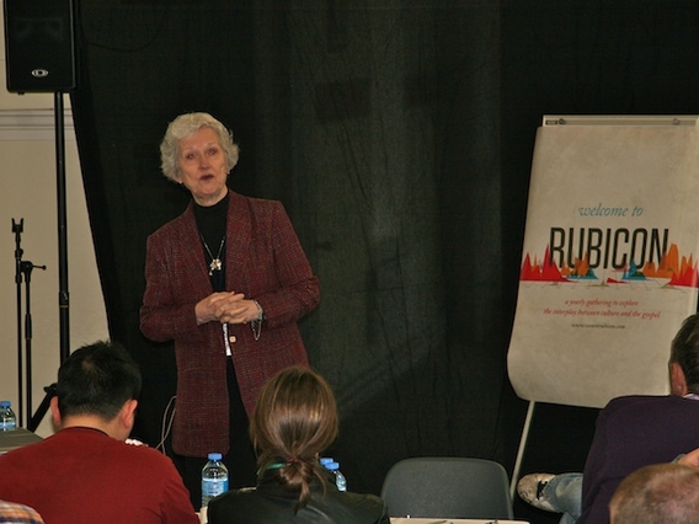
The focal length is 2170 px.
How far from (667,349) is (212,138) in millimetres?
2035

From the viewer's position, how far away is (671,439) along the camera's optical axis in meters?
5.41

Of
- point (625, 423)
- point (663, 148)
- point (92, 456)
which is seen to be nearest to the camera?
point (92, 456)

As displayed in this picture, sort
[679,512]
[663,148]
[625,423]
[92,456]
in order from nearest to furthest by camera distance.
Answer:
[679,512] → [92,456] → [625,423] → [663,148]

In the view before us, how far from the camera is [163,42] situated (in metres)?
9.49

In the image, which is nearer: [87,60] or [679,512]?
[679,512]

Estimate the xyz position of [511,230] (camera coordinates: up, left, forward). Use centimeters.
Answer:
(14, -70, 945)

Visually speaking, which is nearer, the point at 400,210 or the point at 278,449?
the point at 278,449

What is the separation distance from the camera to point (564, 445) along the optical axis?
948 centimetres

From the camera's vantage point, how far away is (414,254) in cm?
956

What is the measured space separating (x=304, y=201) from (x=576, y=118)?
4.52 feet

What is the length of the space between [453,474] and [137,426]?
3.30 m

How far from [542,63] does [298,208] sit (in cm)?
126

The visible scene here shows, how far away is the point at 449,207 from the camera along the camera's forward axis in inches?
374

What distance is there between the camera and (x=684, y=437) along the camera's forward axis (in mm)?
5400

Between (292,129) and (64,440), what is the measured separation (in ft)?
16.5

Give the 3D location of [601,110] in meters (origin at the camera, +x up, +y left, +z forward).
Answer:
(0.65, -1.07, 9.25)

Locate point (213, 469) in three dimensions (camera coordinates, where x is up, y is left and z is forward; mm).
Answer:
(-699, 458, 7318)

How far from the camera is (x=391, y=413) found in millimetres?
9687

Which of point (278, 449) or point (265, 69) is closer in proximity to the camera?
point (278, 449)

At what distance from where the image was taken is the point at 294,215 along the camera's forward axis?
31.5ft

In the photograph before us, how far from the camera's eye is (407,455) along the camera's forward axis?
9726 millimetres

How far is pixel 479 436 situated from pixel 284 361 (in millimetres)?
2091
